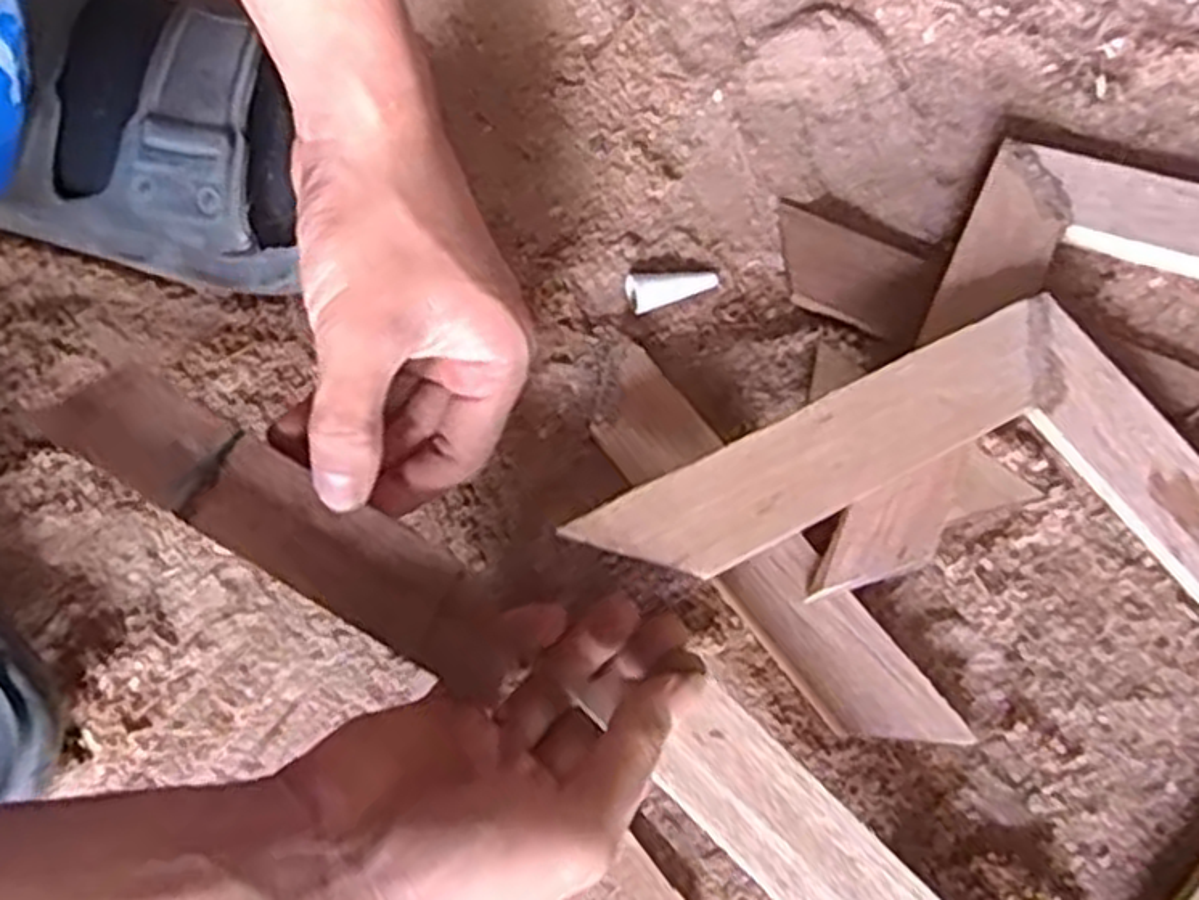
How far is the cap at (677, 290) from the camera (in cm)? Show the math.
Edges: (623, 286), (720, 282)
Real size ≈ 3.9 cm
Size in the image = √((720 - 623)² + (286 - 282)²) = 97 px
Focal length ≈ 1060 px
Depth = focal length × real size / size in the image = 1060 × 3.9 / 97 = 42.6 cm
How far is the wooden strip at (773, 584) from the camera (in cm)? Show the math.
Edges: (623, 344), (968, 744)
Real size ≈ 19.3 cm
Size in the image = √((968 - 623)² + (744 - 344)²) = 528 px
Depth = focal length × real size / size in the image = 1060 × 19.3 / 528 = 38.7 cm
